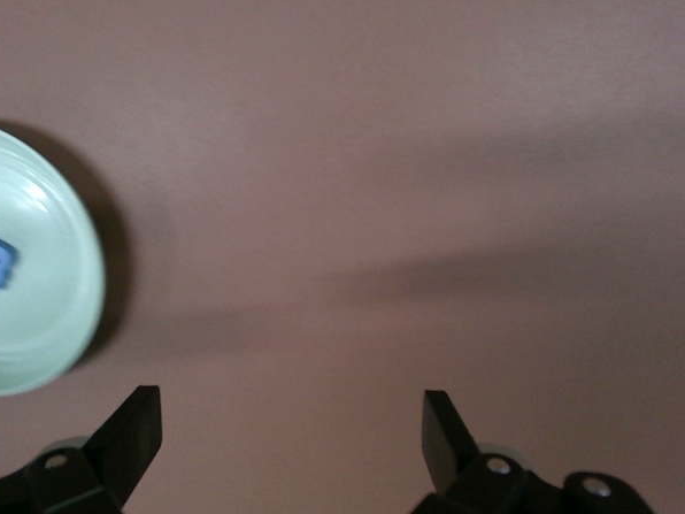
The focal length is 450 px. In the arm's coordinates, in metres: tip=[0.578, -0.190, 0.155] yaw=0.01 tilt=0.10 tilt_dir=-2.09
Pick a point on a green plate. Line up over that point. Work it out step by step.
Green plate: at (27, 289)
Going straight down, the gripper lands at: (318, 289)
Error right in the image ~ -0.218 m
Error up in the image ~ 0.001 m
Image right, in the arm's axes = (cos(yaw), sin(yaw)) = (cos(0.01), sin(0.01)) = (1.000, 0.010)
Image up, in the arm's axes = (-sin(yaw), cos(yaw)) = (-0.010, 1.000)
Move = error right * image right + error up * image up = -0.218 * (1.000, 0.010) + 0.001 * (-0.010, 1.000) = (-0.218, -0.001) m
New position = tip + move = (0.578, -0.190) + (-0.218, -0.001) = (0.360, -0.191) m
Distance to move = sqrt((-0.218)**2 + (-0.001)**2) = 0.218 m
Lined up to begin with (within 0.02 m)? 0.218 >= 0.02, so no
